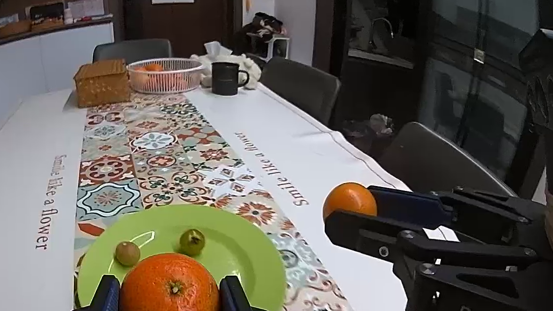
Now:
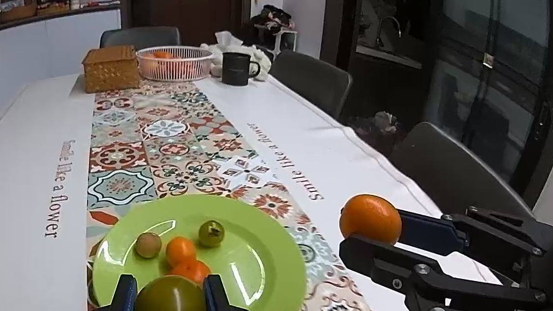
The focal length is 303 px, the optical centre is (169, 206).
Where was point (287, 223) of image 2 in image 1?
[270, 229]
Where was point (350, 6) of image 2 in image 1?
[340, 10]
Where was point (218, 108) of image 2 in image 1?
[207, 119]
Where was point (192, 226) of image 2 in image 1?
[174, 235]
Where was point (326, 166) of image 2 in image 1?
[313, 171]
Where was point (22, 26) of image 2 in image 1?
[16, 42]
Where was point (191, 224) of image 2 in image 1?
[173, 233]
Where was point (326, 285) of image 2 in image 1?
[309, 289]
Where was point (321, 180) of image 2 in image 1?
[306, 186]
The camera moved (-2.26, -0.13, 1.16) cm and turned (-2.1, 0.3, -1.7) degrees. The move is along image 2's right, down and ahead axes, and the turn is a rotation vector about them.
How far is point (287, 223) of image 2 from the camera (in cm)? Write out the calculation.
In image 1: (270, 229)
Lens distortion: too large to triangulate
Depth: about 37.1 cm
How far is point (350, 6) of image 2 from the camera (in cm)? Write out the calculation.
In image 1: (340, 10)
Lens distortion: too large to triangulate
Depth: about 132.6 cm
